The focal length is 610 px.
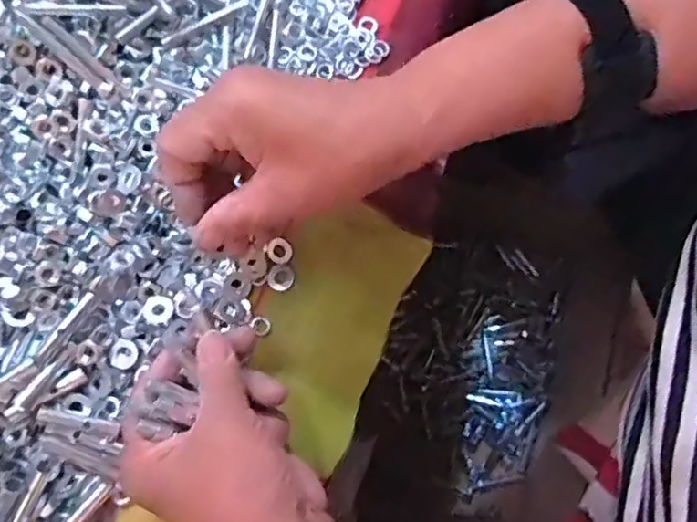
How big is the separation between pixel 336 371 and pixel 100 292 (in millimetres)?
149

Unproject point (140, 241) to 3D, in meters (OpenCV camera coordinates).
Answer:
(-0.123, -0.012, 0.358)

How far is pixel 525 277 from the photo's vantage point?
816 mm

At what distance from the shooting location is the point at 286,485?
0.28 metres

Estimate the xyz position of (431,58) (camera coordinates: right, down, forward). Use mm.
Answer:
(40, -98, 294)

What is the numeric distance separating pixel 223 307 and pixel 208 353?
0.220ft

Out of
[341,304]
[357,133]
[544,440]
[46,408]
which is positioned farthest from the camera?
[544,440]

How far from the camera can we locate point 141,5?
35.3cm

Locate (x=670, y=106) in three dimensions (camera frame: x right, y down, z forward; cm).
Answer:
(18.3, -8.8, 34.5)

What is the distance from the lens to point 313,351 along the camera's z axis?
1.241 feet

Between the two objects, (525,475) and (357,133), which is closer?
(357,133)

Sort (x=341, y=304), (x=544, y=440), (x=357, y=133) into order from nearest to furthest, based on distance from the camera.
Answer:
1. (x=357, y=133)
2. (x=341, y=304)
3. (x=544, y=440)

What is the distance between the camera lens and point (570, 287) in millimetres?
808

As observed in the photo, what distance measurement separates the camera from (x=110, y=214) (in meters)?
0.35

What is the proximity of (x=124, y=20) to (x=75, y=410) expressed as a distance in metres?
0.23

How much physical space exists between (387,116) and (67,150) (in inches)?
7.66

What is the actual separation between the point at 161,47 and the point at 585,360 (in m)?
0.64

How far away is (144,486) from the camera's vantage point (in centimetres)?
27.7

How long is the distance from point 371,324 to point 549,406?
0.45m

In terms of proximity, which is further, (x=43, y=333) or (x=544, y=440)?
(x=544, y=440)

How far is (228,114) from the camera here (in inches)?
10.44

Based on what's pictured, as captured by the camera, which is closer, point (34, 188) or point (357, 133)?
point (357, 133)

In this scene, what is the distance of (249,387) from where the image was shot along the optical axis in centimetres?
30.9
